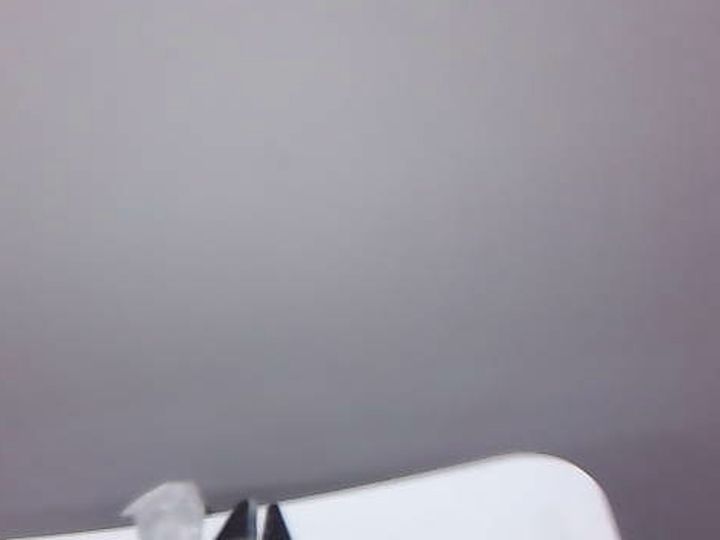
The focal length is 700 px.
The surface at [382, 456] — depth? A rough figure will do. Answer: 90 centimetres
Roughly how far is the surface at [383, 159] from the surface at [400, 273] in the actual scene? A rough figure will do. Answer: 13 centimetres
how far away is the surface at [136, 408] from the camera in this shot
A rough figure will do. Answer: 89 centimetres
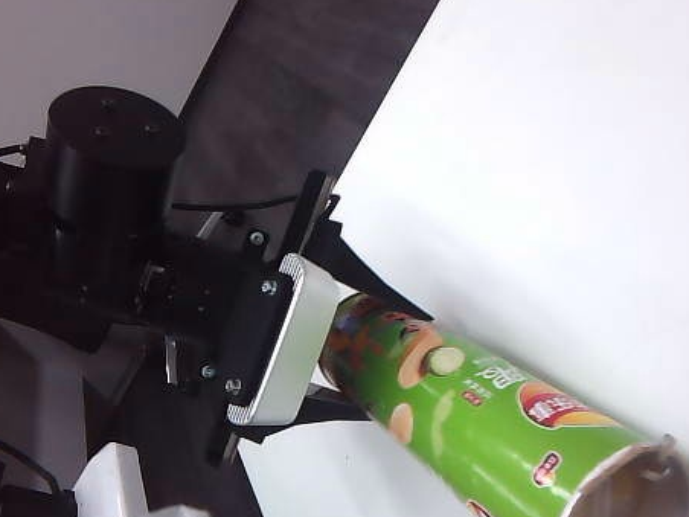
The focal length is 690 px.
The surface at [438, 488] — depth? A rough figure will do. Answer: 39 centimetres
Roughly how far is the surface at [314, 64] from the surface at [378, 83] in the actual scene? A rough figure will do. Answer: 44 centimetres
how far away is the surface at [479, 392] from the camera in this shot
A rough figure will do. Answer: 30 centimetres
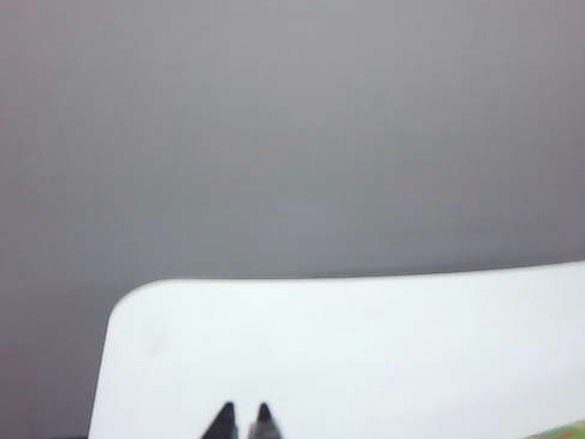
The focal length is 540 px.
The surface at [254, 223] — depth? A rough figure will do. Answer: 87 centimetres
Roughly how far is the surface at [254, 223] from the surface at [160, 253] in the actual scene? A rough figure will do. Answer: 16 centimetres
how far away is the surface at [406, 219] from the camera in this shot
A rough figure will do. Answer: 90 centimetres
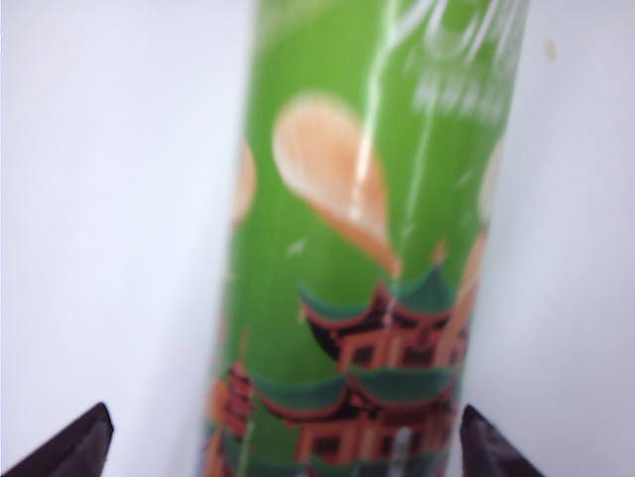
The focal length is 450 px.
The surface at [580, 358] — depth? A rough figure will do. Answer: 15 centimetres
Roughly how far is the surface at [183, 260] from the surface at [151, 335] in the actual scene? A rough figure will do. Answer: 3 centimetres
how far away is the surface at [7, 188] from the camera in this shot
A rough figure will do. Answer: 19 centimetres
